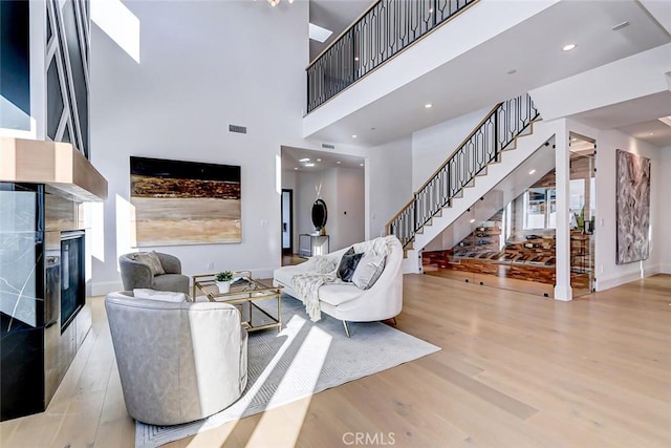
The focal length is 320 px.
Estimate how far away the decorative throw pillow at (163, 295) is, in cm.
192.5
